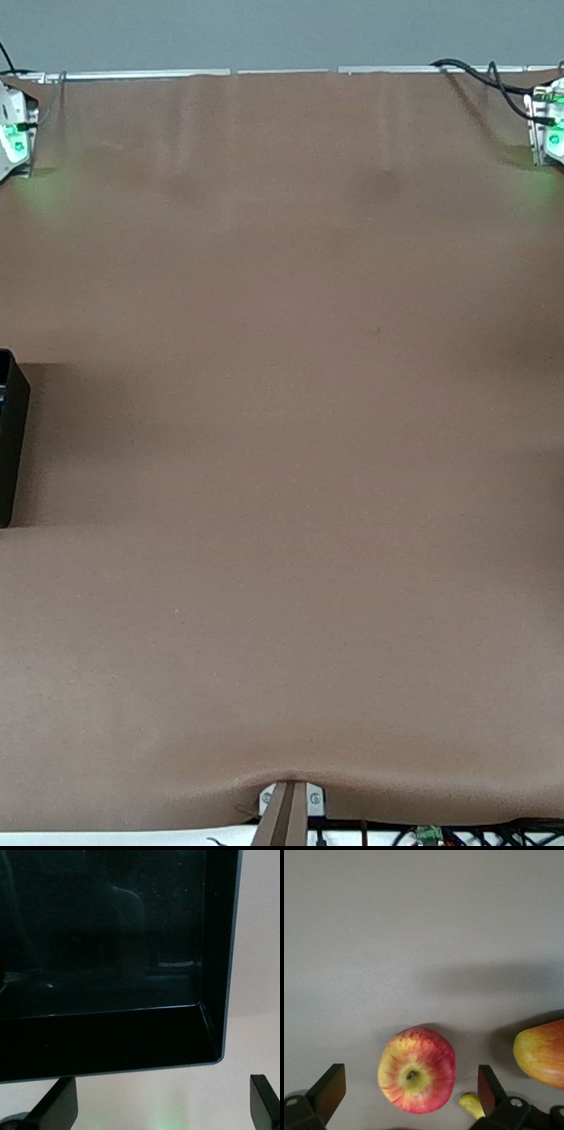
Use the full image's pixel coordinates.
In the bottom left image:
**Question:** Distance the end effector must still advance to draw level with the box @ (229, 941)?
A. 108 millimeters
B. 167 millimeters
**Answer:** A

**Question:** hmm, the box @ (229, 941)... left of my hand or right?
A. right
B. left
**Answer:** A

